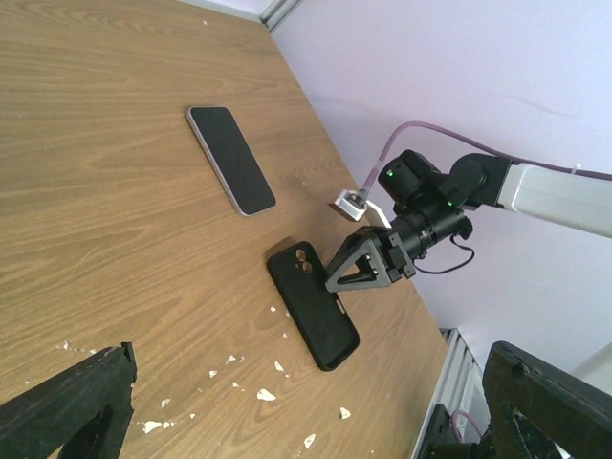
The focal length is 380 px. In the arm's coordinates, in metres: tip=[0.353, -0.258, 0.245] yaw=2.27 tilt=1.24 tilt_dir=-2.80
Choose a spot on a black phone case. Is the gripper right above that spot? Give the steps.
Black phone case: pixel (326, 327)
Going straight down, the gripper lands at: (38, 454)
Gap right in the picture ≈ 0.261 m
Gap up in the picture ≈ 0.155 m
Picture right, in the arm's axes = (cos(yaw), sin(yaw)) = (cos(2.27), sin(2.27)) = (-0.644, 0.765)
Picture up, in the arm's axes = (-sin(yaw), cos(yaw)) = (-0.765, -0.644)
Move = gap right × picture right + gap up × picture up = 0.261 × (-0.644, 0.765) + 0.155 × (-0.765, -0.644) = (-0.287, 0.100) m
Goal = tip + move = (0.353, -0.258) + (-0.287, 0.100) = (0.066, -0.158) m
Distance to move = √((-0.287)² + 0.100²) = 0.304 m
Lined up (within 0.02 m)? 0.304 ≥ 0.02, so no
